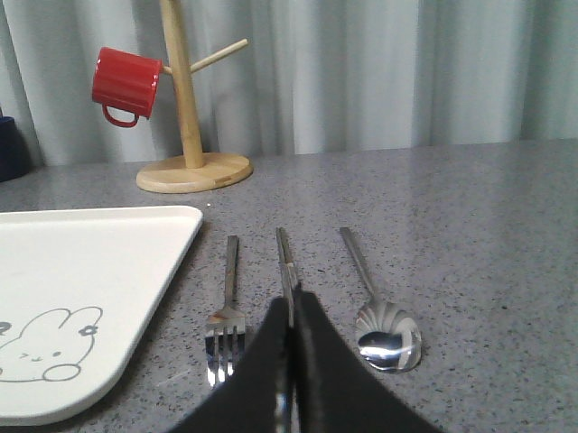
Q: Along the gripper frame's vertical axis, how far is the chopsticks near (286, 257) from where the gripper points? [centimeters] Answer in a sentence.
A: Move the gripper 10 cm down.
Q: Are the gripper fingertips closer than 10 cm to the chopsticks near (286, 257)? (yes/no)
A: no
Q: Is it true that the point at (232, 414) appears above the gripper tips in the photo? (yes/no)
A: No.
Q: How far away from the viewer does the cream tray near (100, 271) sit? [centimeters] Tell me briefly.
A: 36 cm from the camera.
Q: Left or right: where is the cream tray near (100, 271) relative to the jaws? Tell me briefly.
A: Going by the photo, left.
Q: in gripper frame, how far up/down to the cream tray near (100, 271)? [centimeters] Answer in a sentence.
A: The gripper should go 10 cm down.
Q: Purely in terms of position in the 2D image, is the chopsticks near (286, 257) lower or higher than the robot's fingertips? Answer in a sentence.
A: In the 2D image, the chopsticks near (286, 257) appears higher than the robot's fingertips.
